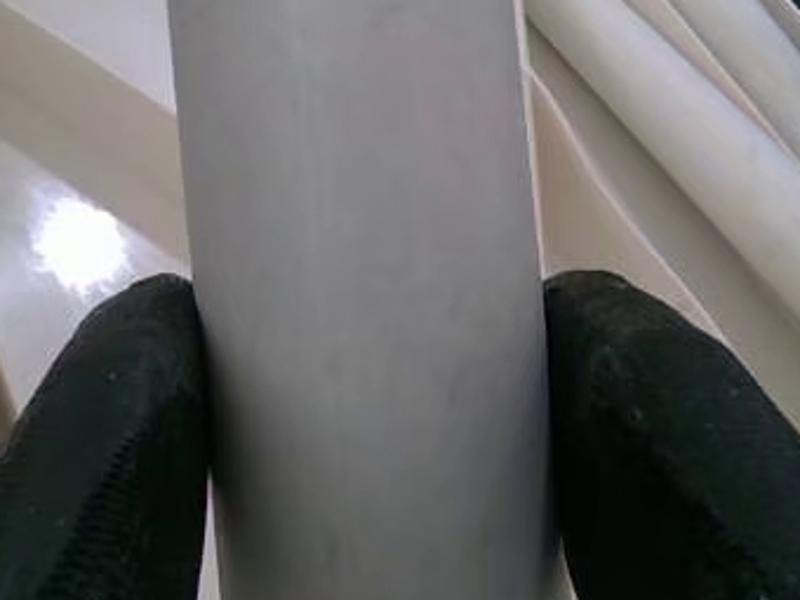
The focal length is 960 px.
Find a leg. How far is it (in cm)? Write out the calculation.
Position in the image: (347, 217)
Edge pixels: (190, 231), (532, 200)
Size in the image = √((532 − 190)² + (231 − 200)²) = 343 px
Actual size ≈ 3.1 cm
Depth = focal length × actual size / size in the image = 960 × 3.1 / 343 = 8.7 cm
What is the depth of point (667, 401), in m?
0.069
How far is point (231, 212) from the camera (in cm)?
8.4
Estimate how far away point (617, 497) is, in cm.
7.2
